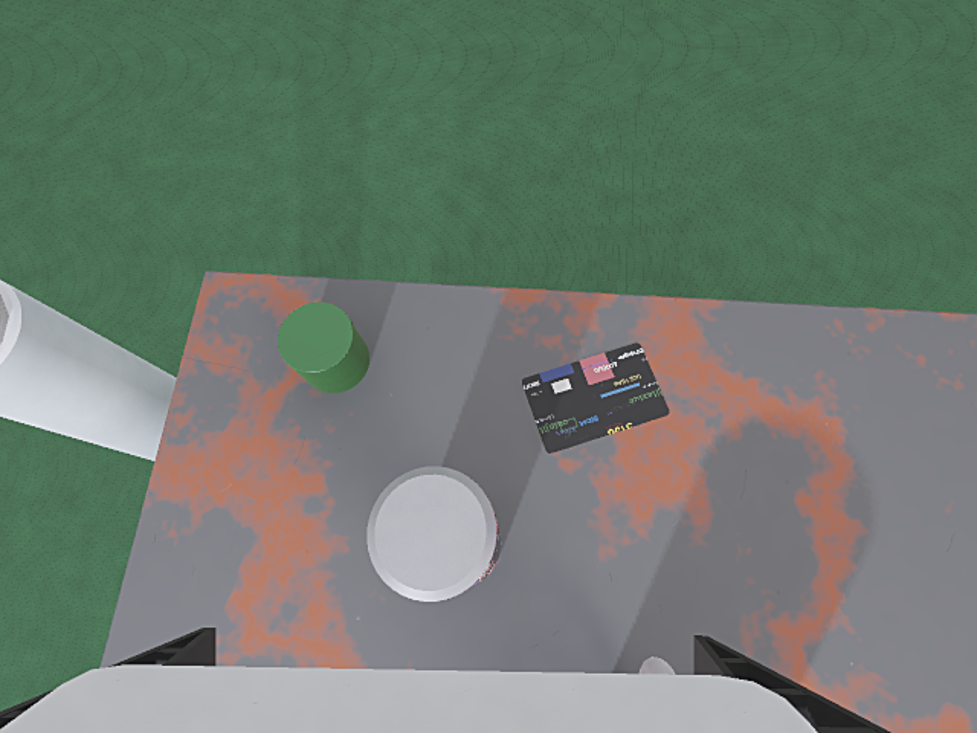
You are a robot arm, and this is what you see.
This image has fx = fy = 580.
If the end effector travels 100 mm straight along where it's pointed, does it stop short of the card @ (594, 397)? Yes or no?
=> Yes.
The gripper tips — how far from the can @ (432, 535)? I need it in millimeters. No need to be exact.
=> 106 mm.
How much distance separates the camera from the cylinder @ (324, 347)? I need it in millimeters. No need to be exact.
=> 353 mm.
In which direction and by how much should the end effector translate sideways to align with the cylinder @ (324, 347)? I need it in millimeters. No need to be exact.
=> 98 mm left.
how far left-right is the card @ (594, 397) relative to the hand
I need it in millimeters. No need to be exact.
=> 73 mm right.
